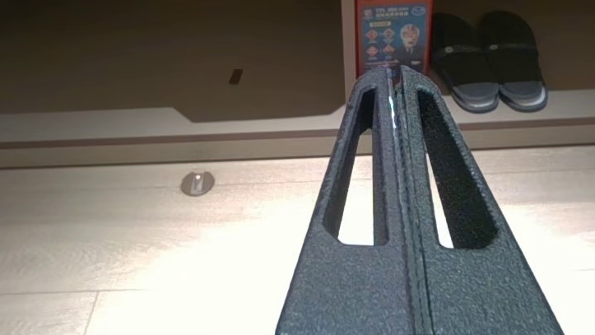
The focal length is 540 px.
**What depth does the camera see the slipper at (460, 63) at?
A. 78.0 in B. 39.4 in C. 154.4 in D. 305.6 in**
B. 39.4 in

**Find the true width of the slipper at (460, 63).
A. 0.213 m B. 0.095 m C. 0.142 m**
B. 0.095 m

